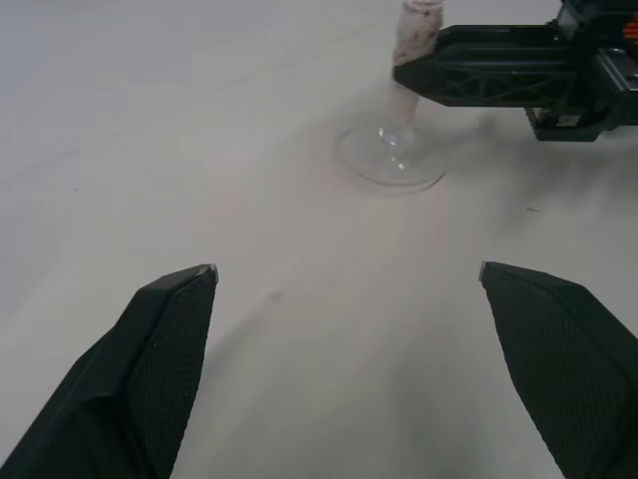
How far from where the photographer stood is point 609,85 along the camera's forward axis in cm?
14.7

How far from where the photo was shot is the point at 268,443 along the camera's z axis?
122 millimetres

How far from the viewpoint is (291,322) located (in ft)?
0.542

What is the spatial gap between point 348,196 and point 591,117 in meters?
0.119

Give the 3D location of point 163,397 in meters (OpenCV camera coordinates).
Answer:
(-0.027, 0.027, 0.068)

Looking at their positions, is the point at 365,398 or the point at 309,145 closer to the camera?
the point at 365,398

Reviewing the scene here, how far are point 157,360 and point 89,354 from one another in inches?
0.42

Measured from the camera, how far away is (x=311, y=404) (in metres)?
0.138

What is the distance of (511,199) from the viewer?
0.220m

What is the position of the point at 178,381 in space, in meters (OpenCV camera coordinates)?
(-0.027, 0.027, 0.075)

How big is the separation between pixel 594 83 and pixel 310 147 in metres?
0.149

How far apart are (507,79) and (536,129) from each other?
1.44 inches

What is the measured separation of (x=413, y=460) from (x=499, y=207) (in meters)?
0.146

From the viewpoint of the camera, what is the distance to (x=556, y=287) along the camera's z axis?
0.077m

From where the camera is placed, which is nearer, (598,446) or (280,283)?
(598,446)

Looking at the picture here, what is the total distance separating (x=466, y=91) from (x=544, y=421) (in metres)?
0.147

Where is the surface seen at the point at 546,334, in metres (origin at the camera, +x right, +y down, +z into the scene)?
(0.043, 0.018, 0.075)

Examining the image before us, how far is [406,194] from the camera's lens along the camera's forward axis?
0.222 m

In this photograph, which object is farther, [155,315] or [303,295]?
[303,295]

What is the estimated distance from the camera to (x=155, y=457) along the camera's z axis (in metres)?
0.064

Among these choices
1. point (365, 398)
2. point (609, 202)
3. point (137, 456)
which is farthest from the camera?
point (609, 202)

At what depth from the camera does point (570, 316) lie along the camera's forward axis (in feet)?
0.225

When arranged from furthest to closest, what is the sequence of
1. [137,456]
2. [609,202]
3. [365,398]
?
[609,202] > [365,398] > [137,456]
